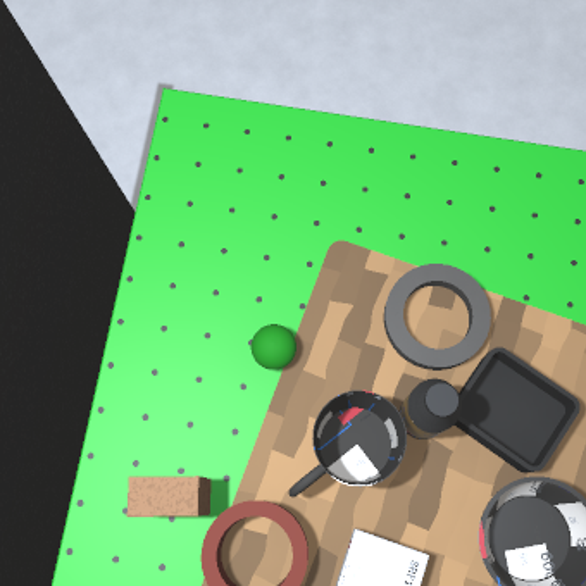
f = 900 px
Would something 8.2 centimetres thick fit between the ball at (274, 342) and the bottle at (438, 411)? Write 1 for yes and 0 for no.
1
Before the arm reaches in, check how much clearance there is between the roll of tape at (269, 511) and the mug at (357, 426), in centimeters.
1.5
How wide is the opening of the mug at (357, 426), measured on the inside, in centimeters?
9.0
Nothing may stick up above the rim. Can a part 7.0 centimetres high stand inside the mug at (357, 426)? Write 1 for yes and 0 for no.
1
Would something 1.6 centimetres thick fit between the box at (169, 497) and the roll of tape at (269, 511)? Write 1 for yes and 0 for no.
0
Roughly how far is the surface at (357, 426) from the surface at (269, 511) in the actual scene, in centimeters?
13.4
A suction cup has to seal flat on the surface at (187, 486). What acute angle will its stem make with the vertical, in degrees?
1
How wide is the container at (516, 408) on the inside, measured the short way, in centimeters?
8.2
